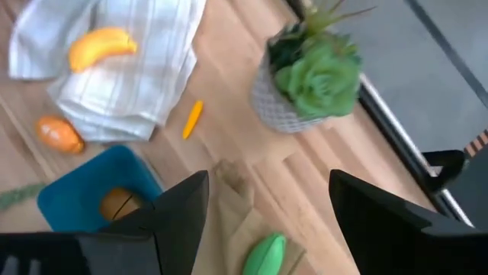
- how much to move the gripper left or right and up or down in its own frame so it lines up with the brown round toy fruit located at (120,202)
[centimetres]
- left: 18.4 centimetres, down: 14.1 centimetres
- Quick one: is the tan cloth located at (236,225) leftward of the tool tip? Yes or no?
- yes
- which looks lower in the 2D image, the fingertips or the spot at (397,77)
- the fingertips
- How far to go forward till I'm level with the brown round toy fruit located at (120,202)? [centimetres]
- 18.4 centimetres
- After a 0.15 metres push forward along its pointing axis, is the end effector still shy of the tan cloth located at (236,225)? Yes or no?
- yes
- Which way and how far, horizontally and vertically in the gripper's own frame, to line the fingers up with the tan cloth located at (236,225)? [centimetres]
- left: 2.9 centimetres, down: 20.1 centimetres
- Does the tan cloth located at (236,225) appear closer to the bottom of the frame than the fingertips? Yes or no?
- yes
